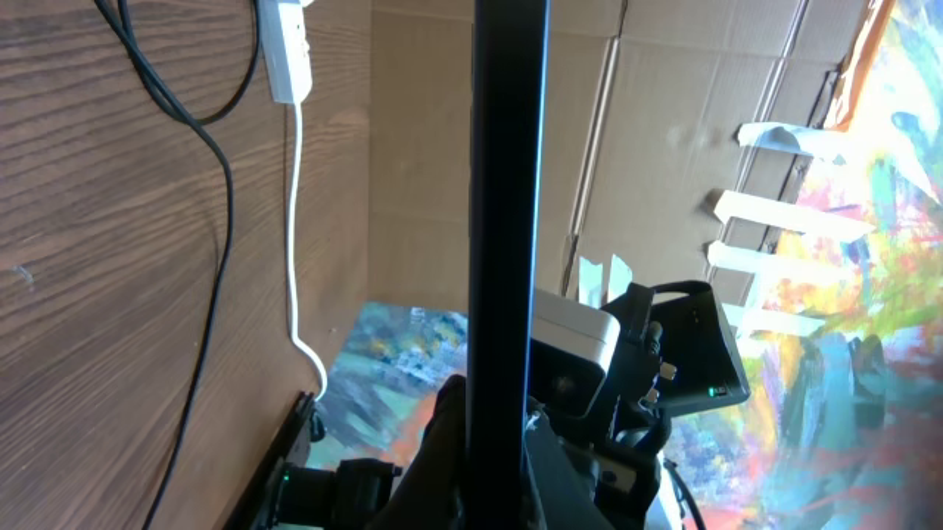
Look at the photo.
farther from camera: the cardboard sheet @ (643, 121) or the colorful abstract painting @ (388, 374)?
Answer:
The colorful abstract painting, by depth.
